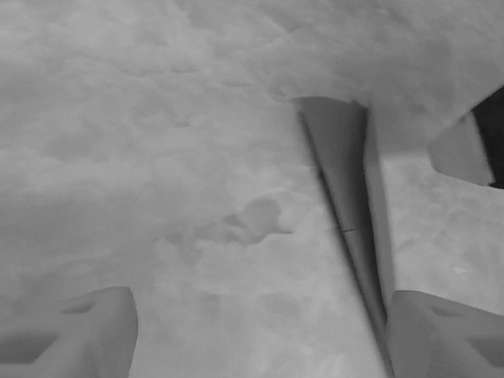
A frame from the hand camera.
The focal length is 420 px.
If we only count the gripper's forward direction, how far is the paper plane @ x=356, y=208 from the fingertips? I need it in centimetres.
16.7 centimetres
